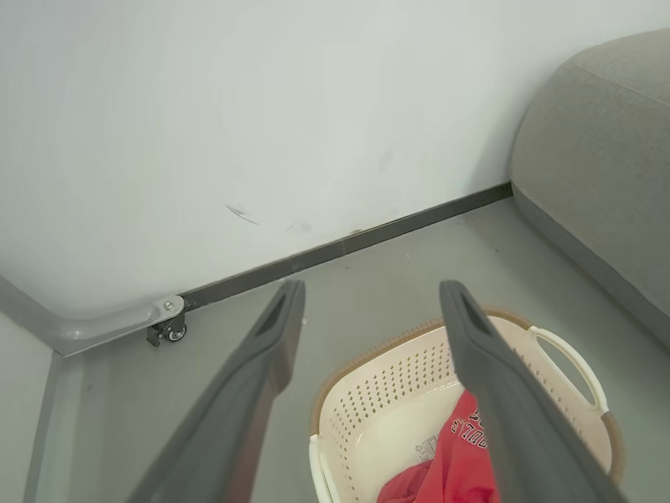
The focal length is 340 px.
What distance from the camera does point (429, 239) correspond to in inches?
27.91

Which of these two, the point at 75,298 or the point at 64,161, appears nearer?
the point at 64,161

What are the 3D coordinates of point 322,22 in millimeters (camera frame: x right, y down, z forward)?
(-17, -284, 417)

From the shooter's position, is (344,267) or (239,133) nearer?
(239,133)

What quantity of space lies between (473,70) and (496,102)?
0.09 meters

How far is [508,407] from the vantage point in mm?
64

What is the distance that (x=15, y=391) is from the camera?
0.48 meters

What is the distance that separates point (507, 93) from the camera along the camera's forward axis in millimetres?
559

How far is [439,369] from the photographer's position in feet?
1.58

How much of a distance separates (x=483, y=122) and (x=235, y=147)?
428mm

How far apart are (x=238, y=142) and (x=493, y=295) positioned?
49.4 centimetres

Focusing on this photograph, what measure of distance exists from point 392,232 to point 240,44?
43.6cm

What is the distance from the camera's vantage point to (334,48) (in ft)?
1.45

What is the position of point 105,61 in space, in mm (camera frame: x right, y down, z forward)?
(-251, -208, 390)

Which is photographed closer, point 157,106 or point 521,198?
point 157,106

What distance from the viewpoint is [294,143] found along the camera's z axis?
1.712 ft

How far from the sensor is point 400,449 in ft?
1.49

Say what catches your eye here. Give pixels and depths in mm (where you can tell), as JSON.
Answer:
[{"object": "basket", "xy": [561, 356]}, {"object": "red garment", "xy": [456, 461], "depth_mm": 366}]
